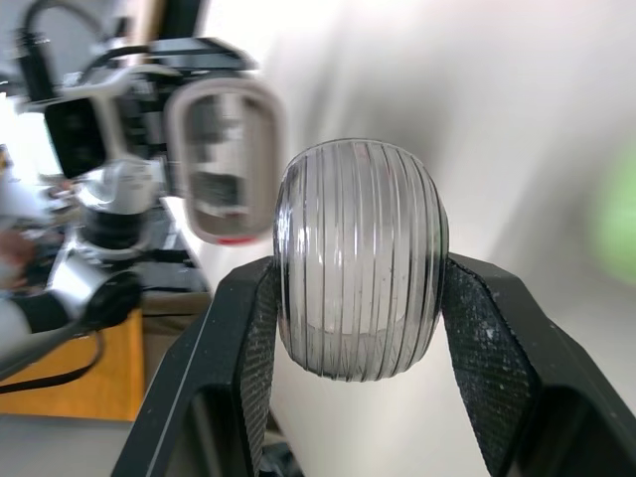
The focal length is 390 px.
**Question:** Find the depth of the surface at (392, 310).
A. 6.8 in
B. 3.5 in
C. 13.2 in
**Answer:** B. 3.5 in

**Question:** Not the pixel distance, the real one: how far is the surface at (383, 162) from the surface at (381, 258)?
**Answer:** 1.0 in

**Question:** What depth would a depth sensor at the camera report for the surface at (343, 266)?
A. 3.4 in
B. 2.0 in
**Answer:** A. 3.4 in

